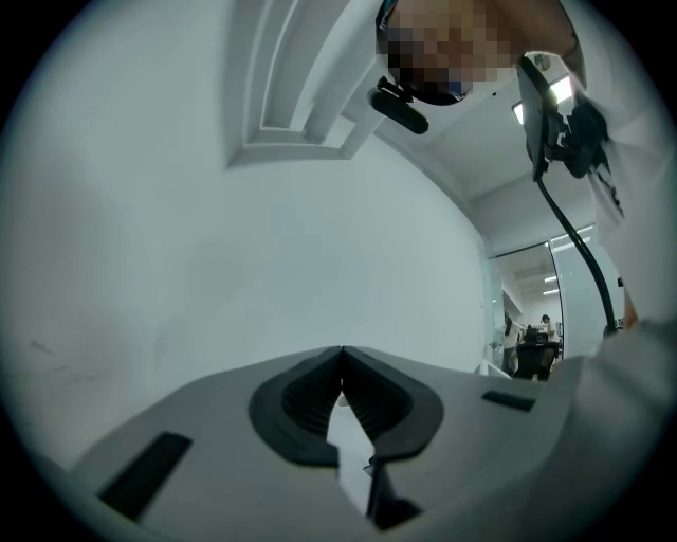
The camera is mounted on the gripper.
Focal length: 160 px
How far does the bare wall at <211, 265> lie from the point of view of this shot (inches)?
From where the picture was taken, the bare wall at <211, 265> is about 16.8 inches away.

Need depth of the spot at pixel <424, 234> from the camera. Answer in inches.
The estimated depth of the spot at pixel <424, 234> from the camera is 36.4 inches.

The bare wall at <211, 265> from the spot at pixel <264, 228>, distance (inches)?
The bare wall at <211, 265> and the spot at pixel <264, 228> are 8.6 inches apart.

